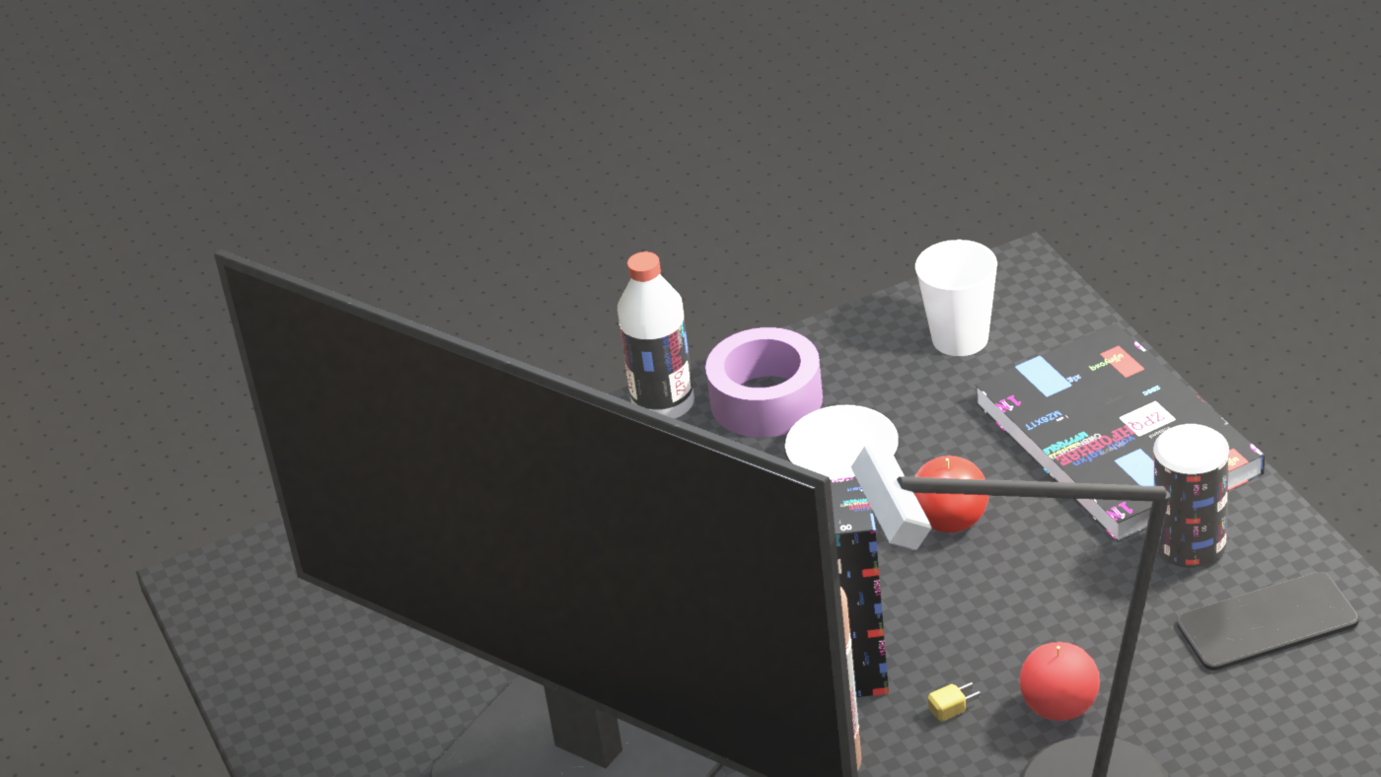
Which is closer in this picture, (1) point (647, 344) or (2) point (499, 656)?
(2) point (499, 656)

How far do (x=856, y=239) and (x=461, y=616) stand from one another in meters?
1.952

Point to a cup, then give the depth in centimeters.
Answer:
(958, 295), 281.5 centimeters

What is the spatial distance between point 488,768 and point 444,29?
101.14 inches

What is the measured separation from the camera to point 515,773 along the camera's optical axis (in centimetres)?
249.0

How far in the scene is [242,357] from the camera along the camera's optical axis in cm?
241.6

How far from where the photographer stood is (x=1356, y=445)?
3848 mm

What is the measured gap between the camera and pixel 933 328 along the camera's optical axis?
286.9cm

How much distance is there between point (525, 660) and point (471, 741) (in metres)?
0.131

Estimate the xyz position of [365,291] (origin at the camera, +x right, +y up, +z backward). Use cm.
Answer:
(-48.9, 14.6, -433.3)

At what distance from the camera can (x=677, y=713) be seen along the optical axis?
2.348 meters

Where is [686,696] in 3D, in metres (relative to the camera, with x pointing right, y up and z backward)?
(-0.004, -0.249, -2.325)

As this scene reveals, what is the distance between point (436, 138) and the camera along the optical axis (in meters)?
4.627

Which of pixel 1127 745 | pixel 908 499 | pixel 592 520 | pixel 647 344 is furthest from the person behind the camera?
pixel 647 344

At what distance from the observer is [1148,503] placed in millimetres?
2650

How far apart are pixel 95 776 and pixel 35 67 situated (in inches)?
67.07

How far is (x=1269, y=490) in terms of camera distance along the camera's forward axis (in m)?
2.682

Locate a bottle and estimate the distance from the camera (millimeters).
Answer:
[655, 340], 2783 millimeters

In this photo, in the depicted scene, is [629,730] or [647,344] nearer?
[629,730]
